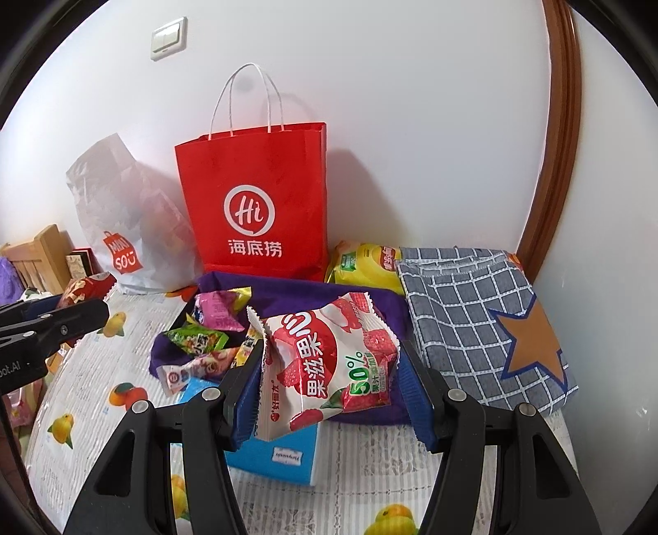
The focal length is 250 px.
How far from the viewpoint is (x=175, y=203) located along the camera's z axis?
45.8 cm

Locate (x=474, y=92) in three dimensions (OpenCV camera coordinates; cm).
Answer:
(25.4, -34.1, 31.1)

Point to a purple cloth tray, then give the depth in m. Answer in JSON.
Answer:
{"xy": [387, 306], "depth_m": 0.379}

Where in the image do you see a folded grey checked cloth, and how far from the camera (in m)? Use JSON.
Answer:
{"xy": [465, 304], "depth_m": 0.381}

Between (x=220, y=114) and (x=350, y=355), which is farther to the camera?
(x=220, y=114)

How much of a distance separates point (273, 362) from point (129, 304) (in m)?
0.49

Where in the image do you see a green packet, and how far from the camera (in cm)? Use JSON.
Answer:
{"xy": [195, 337], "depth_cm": 28.8}

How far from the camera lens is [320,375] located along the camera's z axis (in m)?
0.10

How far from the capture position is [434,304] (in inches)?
14.13

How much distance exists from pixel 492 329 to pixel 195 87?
67.9cm

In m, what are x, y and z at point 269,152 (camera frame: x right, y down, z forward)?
(-0.084, -0.166, 0.293)

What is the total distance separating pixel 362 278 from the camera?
0.42m

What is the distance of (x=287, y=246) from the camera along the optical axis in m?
0.38

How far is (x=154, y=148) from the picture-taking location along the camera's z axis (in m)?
0.38

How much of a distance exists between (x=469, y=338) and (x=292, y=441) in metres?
0.28

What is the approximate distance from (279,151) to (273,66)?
204mm

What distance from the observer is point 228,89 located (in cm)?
32.8

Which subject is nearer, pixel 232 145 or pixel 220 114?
pixel 232 145

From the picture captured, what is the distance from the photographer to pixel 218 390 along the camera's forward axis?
73 mm

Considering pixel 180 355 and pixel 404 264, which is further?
pixel 404 264

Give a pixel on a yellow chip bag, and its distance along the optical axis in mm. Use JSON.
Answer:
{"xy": [366, 263], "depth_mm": 439}

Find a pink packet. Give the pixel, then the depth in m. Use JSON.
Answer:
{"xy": [218, 312], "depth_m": 0.320}
